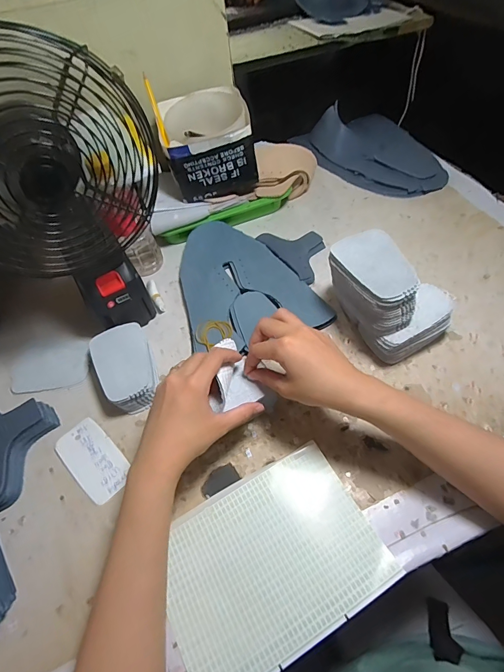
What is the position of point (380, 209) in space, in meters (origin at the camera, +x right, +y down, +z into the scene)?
(0.222, -0.218, 0.633)

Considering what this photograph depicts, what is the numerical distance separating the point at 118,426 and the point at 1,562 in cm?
16.7

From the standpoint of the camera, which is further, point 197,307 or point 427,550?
point 197,307

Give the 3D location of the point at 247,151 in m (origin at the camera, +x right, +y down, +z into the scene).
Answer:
(-0.007, -0.278, 0.551)

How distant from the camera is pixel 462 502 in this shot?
0.36 metres

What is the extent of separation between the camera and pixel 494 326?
1.566 feet

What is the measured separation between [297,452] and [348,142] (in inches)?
23.89

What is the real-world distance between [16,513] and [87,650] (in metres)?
0.18

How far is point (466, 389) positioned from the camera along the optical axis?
0.43 meters

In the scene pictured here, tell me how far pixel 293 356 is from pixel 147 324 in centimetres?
27.4

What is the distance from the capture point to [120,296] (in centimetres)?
47.0

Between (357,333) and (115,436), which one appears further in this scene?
(357,333)

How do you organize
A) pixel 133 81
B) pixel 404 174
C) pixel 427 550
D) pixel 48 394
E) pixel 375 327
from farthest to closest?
1. pixel 404 174
2. pixel 133 81
3. pixel 48 394
4. pixel 375 327
5. pixel 427 550

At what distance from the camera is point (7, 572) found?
1.192 ft

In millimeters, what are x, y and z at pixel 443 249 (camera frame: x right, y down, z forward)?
(294, -132, 561)

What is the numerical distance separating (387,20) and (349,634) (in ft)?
3.81

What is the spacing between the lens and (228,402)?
0.39 meters

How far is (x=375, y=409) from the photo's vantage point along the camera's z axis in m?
0.33

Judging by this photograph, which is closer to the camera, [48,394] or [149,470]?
[149,470]

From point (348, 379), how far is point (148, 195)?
285 mm

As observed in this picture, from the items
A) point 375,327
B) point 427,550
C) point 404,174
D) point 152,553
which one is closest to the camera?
point 152,553

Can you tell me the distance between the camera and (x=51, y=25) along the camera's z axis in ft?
1.63

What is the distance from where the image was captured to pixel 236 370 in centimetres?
41.4
